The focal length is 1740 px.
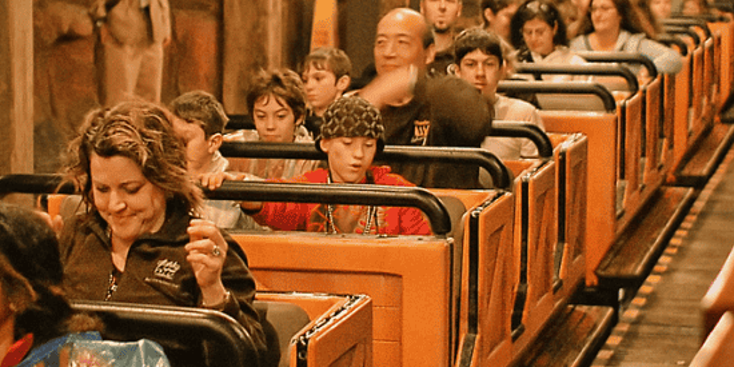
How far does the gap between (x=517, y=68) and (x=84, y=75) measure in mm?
2711

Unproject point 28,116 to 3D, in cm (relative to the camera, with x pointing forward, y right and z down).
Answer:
(626, -122, -24)

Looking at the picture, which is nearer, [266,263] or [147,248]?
[147,248]

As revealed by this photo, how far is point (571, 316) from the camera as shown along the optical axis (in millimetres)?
7008

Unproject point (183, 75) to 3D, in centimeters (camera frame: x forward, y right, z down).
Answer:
(1105, -117, -69)

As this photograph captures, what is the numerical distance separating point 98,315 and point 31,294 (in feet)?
0.69

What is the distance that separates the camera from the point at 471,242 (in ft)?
16.0

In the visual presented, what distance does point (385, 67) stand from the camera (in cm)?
630

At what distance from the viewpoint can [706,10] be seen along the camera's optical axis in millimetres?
16679

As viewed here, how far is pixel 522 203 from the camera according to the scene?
5.65 m

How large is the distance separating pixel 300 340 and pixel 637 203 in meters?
5.73

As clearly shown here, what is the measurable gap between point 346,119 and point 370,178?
265mm

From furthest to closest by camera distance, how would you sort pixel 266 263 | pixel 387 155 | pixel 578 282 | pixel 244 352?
pixel 578 282, pixel 387 155, pixel 266 263, pixel 244 352

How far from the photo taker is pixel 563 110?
28.1 ft

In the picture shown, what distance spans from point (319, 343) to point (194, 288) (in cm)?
30

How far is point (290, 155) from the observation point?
222 inches

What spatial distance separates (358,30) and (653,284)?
480cm

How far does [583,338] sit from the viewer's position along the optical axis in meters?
6.63

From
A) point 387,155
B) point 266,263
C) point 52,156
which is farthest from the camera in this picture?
point 52,156

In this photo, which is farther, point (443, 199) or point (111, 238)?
point (443, 199)

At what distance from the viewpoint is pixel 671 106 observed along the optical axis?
10714mm

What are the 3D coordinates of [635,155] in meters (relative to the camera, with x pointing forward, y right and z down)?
(8.65, 1.33, -0.14)
